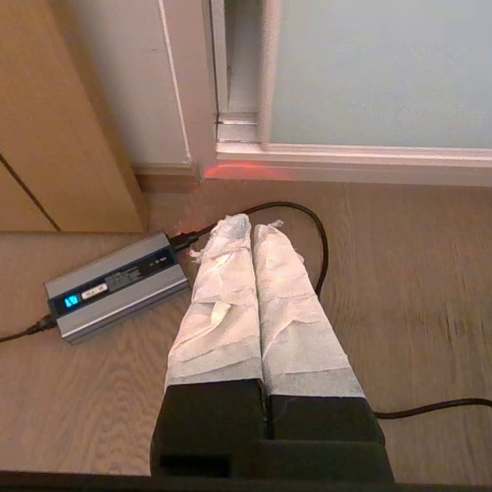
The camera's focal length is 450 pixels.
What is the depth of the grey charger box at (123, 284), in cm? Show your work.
Real size ≈ 22.4 cm
Edge pixels: (53, 316), (177, 260)
Size in pixels = sqrt((177 - 53)^2 + (316 - 260)^2) = 136 px
Distance = focal length * real size / size in pixels = 450 * 22.4 / 136 = 74.1 cm
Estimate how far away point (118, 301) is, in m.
0.738
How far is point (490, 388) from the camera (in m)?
0.684
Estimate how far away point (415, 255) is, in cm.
78.5
